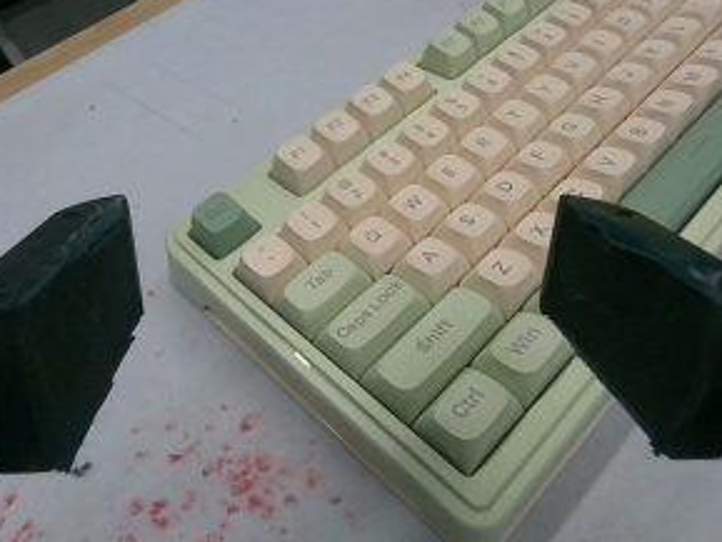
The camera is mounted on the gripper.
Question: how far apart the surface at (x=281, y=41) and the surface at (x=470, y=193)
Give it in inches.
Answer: 8.2 in

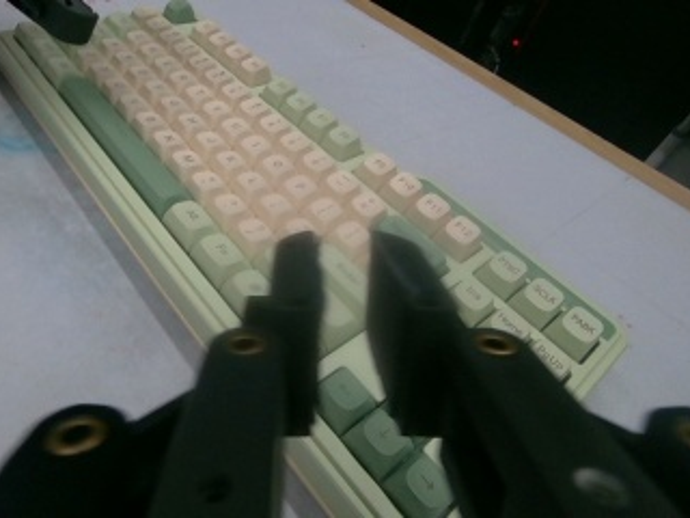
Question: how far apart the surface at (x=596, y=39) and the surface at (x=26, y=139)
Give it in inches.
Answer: 71.5 in

